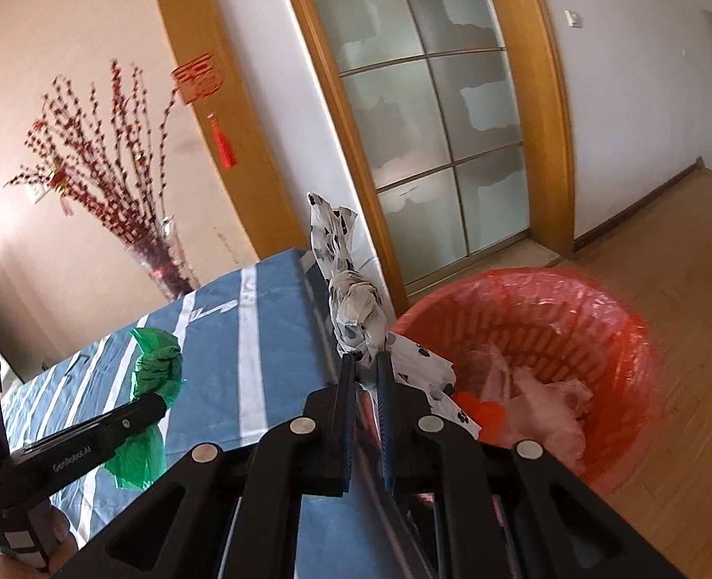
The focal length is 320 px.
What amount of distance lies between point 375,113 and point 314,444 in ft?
4.262

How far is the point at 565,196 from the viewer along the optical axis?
4.038 feet

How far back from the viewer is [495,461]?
6.6cm

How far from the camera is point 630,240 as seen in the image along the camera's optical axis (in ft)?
4.345

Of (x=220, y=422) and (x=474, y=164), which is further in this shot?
(x=474, y=164)

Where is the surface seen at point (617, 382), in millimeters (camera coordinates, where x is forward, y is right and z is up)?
(234, 266, -97)

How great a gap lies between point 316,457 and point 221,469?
23 mm

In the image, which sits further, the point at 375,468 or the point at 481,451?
the point at 375,468

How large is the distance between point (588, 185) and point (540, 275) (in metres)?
1.432

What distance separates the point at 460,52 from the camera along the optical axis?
3.509ft

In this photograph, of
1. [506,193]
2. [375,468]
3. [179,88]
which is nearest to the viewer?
[375,468]

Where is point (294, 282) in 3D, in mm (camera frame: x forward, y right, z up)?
(477, -92, 10)

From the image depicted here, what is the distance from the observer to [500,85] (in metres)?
1.189

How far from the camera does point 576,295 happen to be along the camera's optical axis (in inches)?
11.72

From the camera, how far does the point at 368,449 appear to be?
0.804 feet

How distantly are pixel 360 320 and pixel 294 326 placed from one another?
0.281 meters

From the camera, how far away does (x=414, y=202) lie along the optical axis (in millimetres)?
1375
